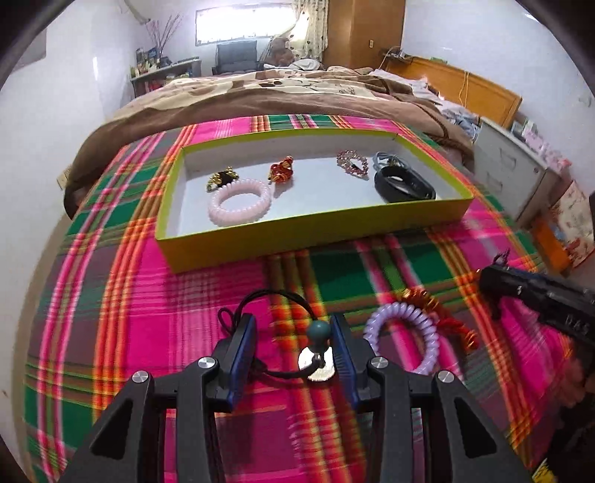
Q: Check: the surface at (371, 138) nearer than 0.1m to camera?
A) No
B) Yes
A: A)
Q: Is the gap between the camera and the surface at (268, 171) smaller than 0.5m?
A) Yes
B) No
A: A)
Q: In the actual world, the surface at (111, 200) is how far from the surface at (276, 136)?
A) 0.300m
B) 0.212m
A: B)
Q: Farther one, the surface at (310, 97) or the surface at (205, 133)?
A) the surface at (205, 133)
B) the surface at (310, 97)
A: B)
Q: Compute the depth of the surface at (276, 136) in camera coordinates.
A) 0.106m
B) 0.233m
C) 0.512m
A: B)
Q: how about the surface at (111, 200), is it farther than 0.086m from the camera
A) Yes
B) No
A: A)
